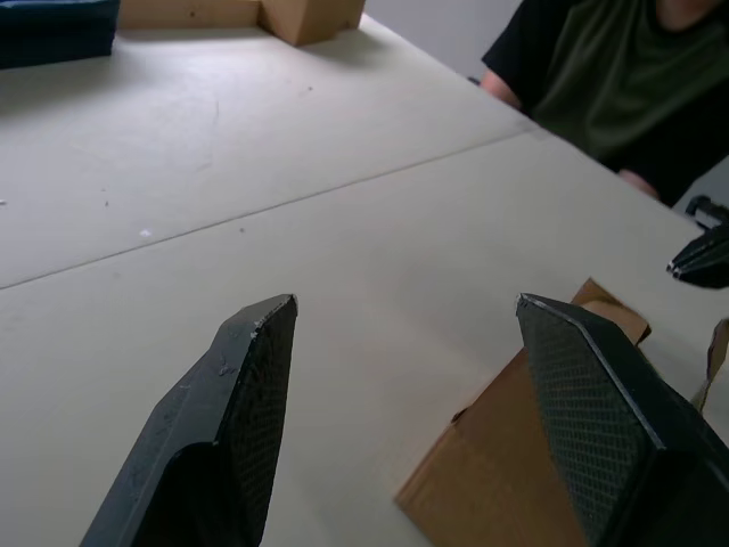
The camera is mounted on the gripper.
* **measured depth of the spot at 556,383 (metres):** 0.081
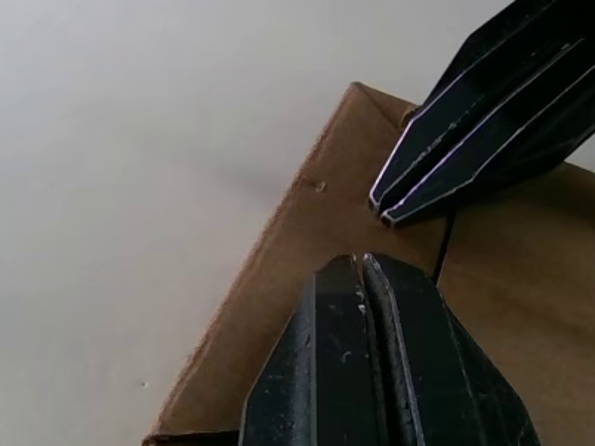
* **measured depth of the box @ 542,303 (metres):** 0.111
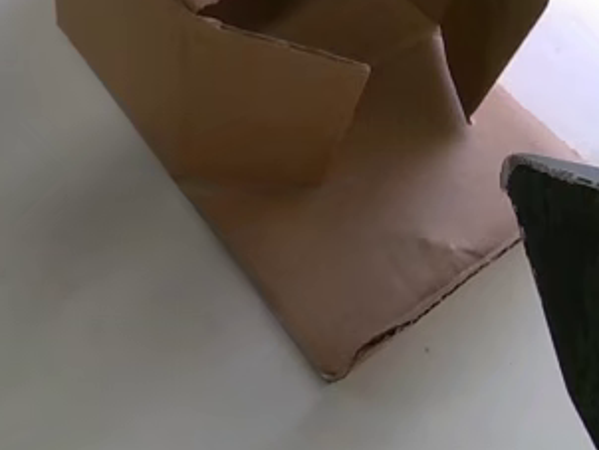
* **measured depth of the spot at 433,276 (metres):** 0.198
